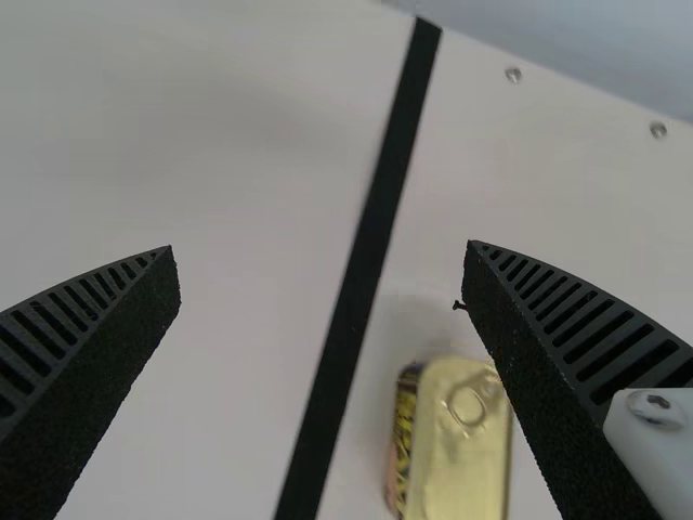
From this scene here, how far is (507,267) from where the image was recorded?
4.11 inches

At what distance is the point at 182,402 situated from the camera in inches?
9.69

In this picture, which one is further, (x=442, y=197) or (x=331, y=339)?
(x=442, y=197)

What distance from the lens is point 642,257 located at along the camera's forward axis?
328mm

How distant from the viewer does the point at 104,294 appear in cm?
9.4

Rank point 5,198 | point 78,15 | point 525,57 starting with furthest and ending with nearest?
point 525,57, point 78,15, point 5,198

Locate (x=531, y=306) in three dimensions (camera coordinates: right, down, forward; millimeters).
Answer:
(39, 10, 90)

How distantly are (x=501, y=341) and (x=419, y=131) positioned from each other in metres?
0.247

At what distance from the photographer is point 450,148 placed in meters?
0.318

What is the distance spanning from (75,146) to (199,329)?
14.3 centimetres

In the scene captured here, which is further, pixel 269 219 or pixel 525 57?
pixel 525 57

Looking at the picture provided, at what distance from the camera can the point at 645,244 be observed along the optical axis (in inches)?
13.03

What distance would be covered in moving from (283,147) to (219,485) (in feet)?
0.705

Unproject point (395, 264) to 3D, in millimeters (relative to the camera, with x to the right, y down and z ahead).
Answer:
(33, 4, 289)

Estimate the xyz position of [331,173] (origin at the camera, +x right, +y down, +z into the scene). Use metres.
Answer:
(-0.011, -0.059, 0.296)

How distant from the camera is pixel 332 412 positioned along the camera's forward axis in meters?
0.259

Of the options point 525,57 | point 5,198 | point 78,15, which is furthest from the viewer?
point 525,57

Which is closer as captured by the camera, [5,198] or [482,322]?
[482,322]

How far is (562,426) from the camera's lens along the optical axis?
0.073 meters

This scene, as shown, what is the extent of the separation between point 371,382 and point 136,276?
193mm

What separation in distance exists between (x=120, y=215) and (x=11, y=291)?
0.073m

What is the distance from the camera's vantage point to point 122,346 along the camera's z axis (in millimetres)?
93

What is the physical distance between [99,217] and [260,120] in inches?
4.80
